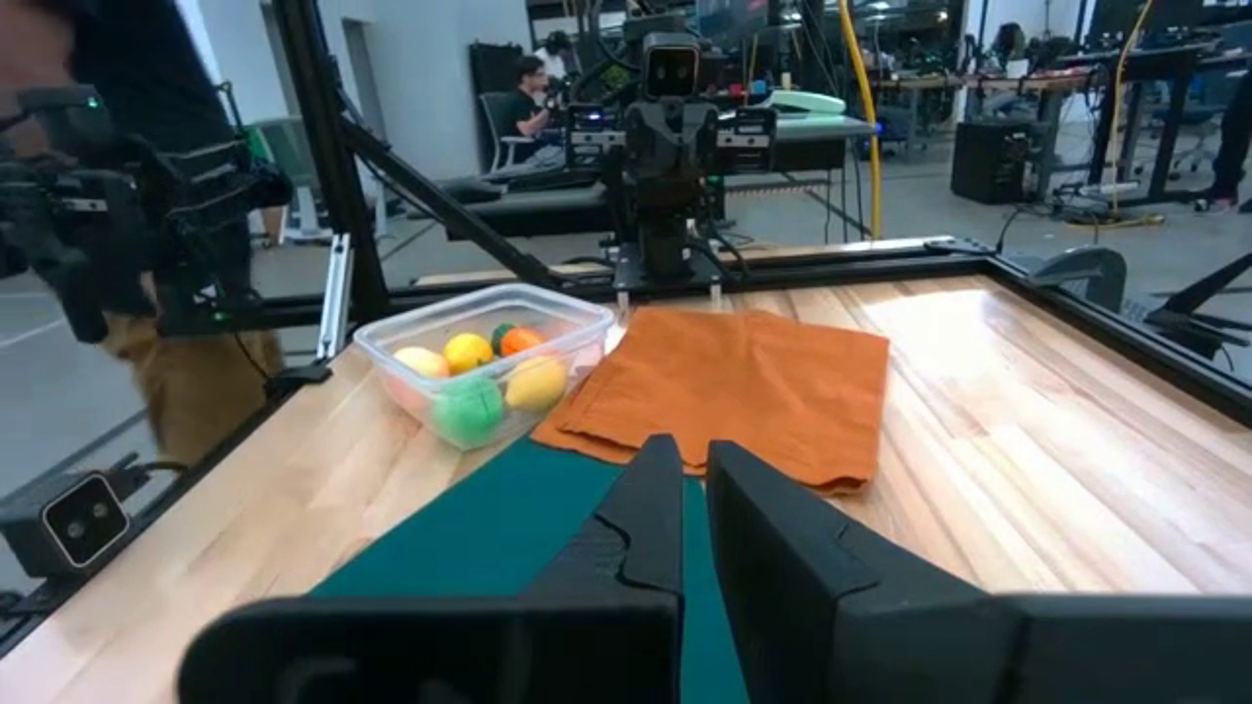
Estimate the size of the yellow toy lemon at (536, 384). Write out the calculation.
Actual span ≈ 4.5 cm
Endpoints: (531, 412), (542, 356)
Span in the image = √((542 - 531)² + (412 - 356)²) = 57 px
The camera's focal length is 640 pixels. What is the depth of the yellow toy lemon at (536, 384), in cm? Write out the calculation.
Distance = focal length × actual span / span in the image = 640 × 4.5 / 57 = 50.5 cm
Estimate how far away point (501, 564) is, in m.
0.35
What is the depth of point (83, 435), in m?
2.21
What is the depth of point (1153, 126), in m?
3.74
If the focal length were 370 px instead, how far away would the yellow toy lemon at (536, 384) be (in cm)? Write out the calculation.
Distance = focal length × actual span / span in the image = 370 × 4.5 / 57 = 29.2 cm
